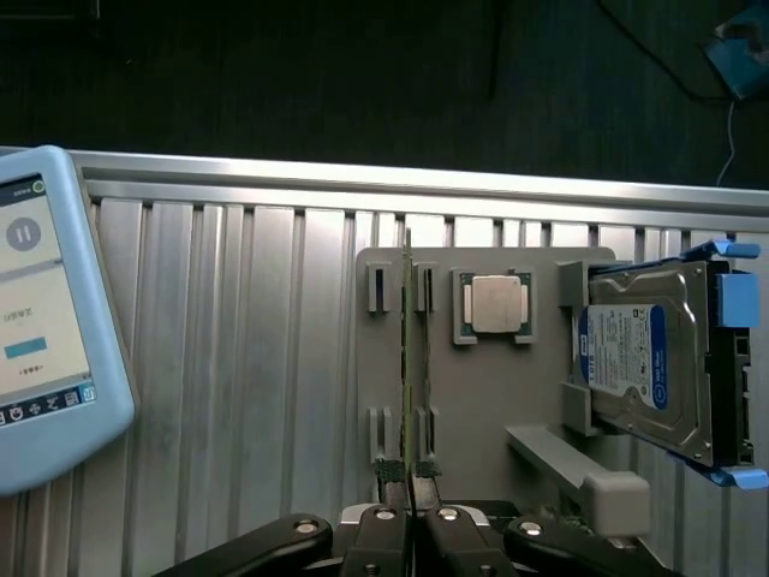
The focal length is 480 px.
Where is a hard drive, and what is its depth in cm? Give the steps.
Pixel: (663, 357)
Opposite edges: (663, 447), (667, 260)
Apparent size = √((667 − 663)² + (447 − 260)²) = 187 px
Real size ≈ 10.4 cm
Distance from the camera = focal length × real size ÷ apparent size = 480 × 10.4 ÷ 187 = 26.7 cm
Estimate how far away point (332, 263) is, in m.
0.376
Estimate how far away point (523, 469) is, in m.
0.369
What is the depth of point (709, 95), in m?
1.340
